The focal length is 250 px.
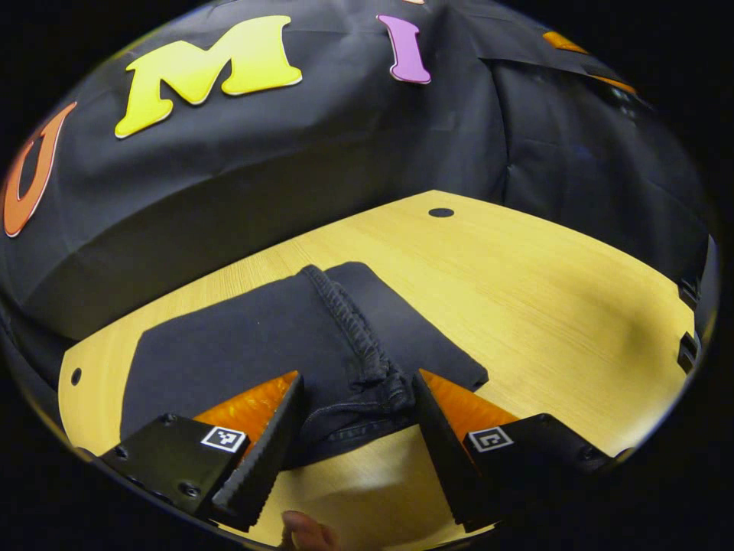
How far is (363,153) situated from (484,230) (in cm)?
30.4

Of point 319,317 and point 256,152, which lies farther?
point 256,152

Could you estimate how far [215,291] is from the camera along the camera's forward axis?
0.339m

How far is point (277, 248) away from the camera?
42.3cm

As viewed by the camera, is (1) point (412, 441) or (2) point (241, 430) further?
(1) point (412, 441)

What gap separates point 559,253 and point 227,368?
428 millimetres

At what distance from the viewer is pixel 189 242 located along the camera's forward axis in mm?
357

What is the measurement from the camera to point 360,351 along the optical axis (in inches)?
7.00

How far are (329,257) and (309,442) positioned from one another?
0.920 ft

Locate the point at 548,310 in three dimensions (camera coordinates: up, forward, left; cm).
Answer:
(-3.9, 19.6, -18.5)

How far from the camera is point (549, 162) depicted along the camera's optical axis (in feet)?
1.668

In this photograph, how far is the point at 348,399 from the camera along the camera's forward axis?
14.8cm

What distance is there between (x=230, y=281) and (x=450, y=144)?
0.628 metres

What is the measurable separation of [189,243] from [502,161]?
34.41 inches

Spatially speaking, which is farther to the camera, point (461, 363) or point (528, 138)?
point (528, 138)

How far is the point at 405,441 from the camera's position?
122 millimetres

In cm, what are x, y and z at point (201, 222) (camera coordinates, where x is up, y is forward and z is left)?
(10.9, 35.3, 29.3)

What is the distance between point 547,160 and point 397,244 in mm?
630

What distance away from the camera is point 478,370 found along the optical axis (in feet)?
0.513

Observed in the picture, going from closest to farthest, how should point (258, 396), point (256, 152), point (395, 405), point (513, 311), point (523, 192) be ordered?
point (258, 396), point (395, 405), point (513, 311), point (256, 152), point (523, 192)

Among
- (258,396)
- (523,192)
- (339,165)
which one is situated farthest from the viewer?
(523,192)

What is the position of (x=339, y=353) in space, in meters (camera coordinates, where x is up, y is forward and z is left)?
(-0.070, 0.184, 0.021)

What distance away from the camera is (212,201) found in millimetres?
347
